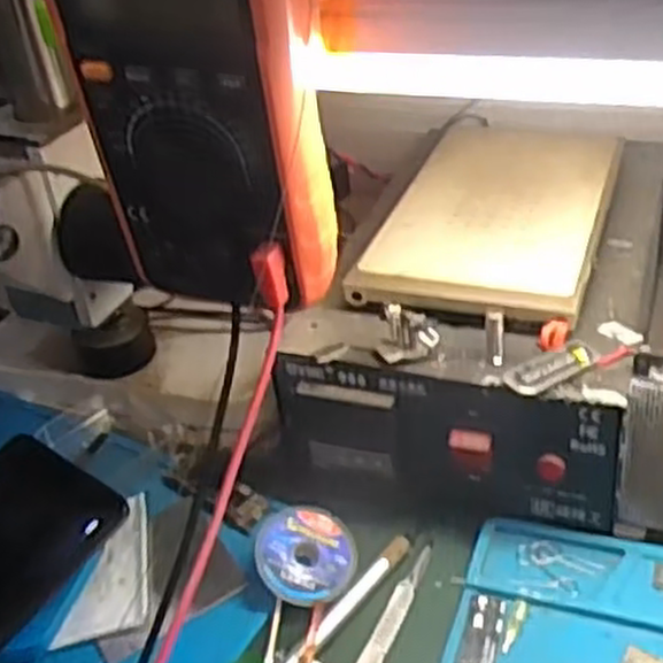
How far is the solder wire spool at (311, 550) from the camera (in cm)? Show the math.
Opposite edges: (253, 556), (357, 556)
Physical size ≈ 4.7 cm
Size in the image = 357 - 253 = 104 px
Focal length ≈ 900 px
Depth = focal length * physical size / size in the image = 900 * 4.7 / 104 = 40.7 cm
